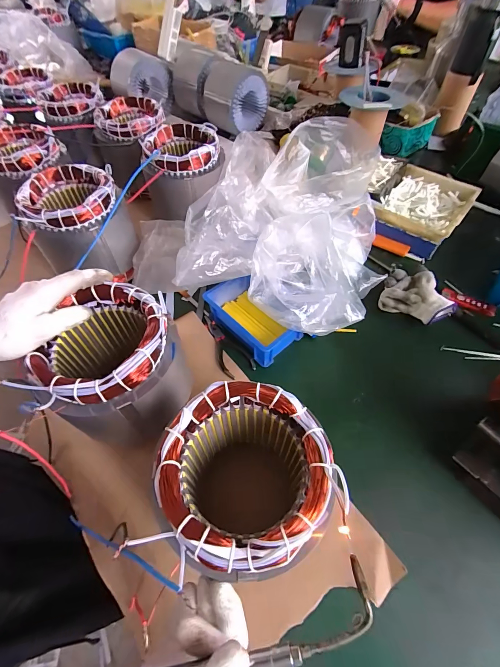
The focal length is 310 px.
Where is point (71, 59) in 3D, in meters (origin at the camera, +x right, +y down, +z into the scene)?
(-0.600, -0.919, 1.053)

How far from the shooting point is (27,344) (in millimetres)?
296

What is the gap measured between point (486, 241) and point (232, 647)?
821 millimetres

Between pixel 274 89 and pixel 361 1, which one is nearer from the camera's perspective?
pixel 274 89

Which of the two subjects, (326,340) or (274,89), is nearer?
(326,340)

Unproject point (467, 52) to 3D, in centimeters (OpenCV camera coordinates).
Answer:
(56.0, -72.3, 80.7)

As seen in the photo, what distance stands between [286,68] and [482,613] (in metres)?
1.55

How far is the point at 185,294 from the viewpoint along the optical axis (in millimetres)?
568

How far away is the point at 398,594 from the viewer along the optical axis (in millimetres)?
325

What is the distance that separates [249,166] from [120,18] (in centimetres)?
121.8

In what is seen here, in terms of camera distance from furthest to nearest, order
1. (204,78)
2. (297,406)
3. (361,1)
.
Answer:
(361,1)
(204,78)
(297,406)

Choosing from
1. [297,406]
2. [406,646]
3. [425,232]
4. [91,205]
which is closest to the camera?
[297,406]

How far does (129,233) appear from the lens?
22.30 inches

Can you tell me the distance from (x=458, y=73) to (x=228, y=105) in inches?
24.11

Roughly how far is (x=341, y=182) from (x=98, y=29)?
145.9 centimetres

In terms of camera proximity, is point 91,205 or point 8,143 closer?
point 91,205

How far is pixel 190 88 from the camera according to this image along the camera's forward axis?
926 mm

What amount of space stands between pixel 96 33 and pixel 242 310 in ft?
5.03

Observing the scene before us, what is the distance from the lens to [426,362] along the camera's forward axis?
48.6cm

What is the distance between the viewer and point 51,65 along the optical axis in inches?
41.39

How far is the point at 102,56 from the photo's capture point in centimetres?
133.5

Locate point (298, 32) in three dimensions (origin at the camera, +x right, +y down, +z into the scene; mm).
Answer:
(201, -1249, 1302)

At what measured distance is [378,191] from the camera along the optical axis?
2.063ft
